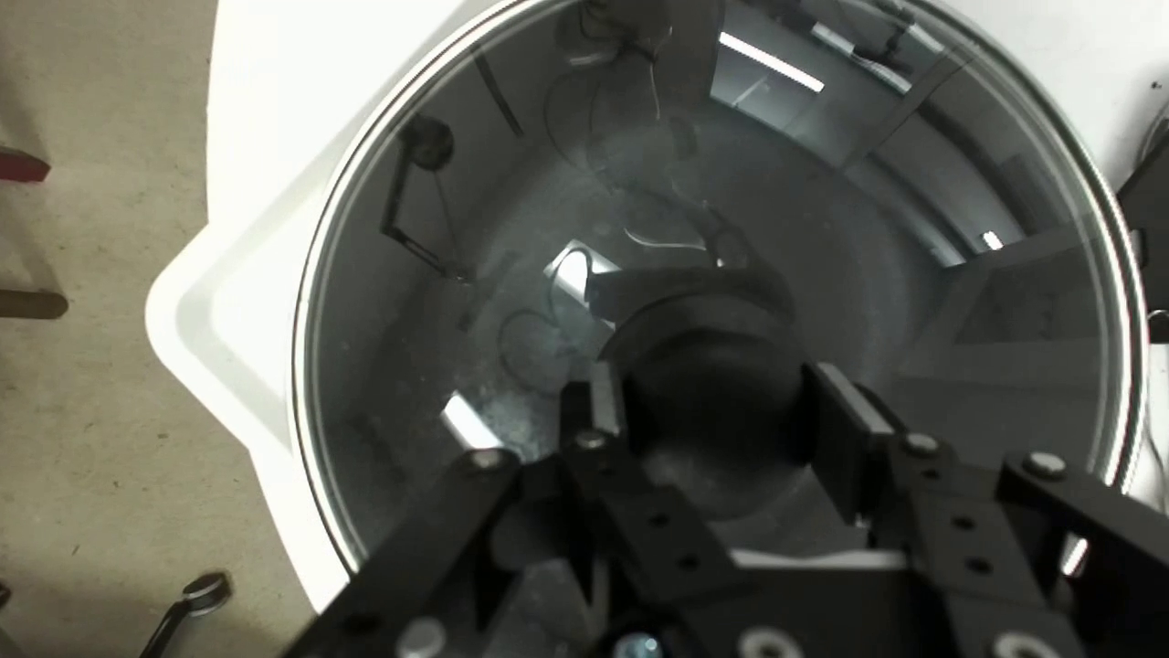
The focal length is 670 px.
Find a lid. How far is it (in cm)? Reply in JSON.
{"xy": [805, 152], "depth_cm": 19.1}
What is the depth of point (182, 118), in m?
1.035
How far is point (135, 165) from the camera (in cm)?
105.1
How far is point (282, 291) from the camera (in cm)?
32.2
